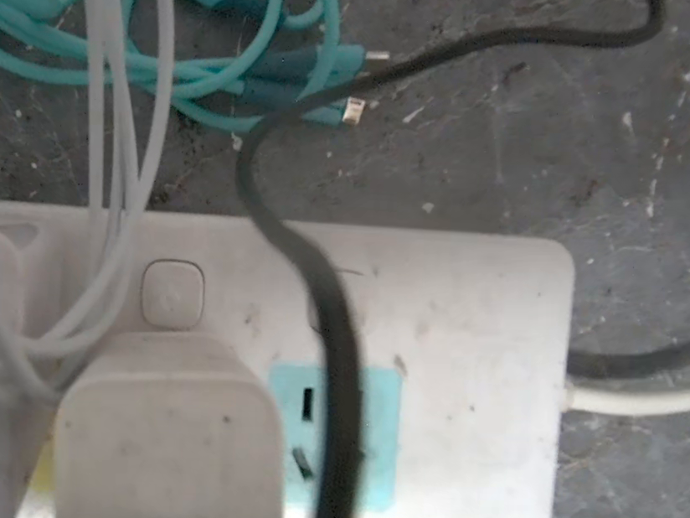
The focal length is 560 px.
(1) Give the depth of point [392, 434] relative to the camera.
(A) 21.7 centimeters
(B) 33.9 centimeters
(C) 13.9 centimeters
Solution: (C)
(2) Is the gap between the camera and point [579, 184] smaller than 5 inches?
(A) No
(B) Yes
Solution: (A)
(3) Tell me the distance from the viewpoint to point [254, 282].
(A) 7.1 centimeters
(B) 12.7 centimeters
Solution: (B)
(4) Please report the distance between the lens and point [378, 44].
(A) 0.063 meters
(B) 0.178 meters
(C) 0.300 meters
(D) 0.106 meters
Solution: (B)
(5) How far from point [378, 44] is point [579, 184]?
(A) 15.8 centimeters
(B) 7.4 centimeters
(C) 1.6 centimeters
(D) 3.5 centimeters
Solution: (B)
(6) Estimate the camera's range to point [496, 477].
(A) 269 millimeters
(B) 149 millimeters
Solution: (B)
